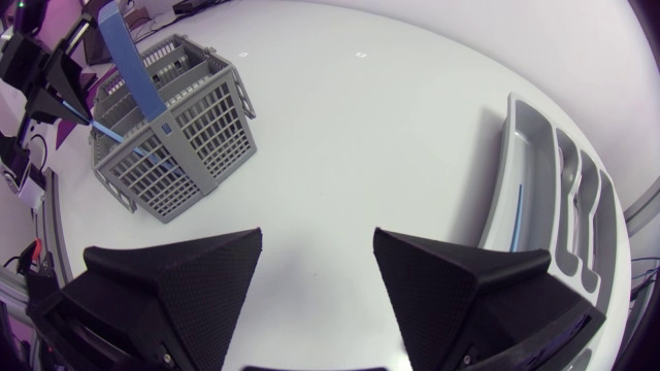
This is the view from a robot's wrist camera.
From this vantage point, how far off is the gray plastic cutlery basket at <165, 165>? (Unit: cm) 17.4
